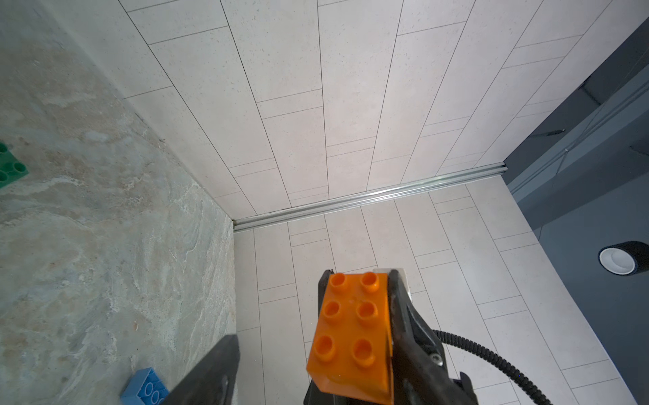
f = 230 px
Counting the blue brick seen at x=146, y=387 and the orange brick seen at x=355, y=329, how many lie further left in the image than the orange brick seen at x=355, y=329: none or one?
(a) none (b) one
(b) one
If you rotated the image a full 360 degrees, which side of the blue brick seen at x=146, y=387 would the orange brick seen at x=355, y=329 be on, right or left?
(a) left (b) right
(b) right
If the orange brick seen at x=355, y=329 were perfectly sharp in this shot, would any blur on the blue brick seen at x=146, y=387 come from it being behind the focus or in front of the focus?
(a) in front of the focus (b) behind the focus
(b) behind the focus
